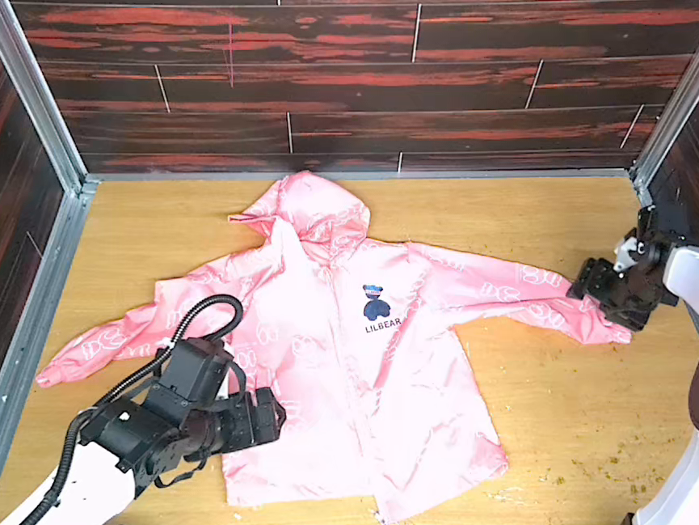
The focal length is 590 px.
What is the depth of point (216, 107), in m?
1.114
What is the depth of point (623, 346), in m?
0.973
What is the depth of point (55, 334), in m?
0.997
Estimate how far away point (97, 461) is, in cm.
53.3
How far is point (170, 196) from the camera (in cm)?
121.1
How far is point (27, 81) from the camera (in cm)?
104.3
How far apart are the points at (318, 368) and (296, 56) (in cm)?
52.6
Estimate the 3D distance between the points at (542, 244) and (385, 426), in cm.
47.0
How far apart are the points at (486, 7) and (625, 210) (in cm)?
50.7
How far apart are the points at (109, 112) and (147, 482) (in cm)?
77.5
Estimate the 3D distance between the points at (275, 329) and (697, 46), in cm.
86.6
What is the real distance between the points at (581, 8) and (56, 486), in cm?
97.4
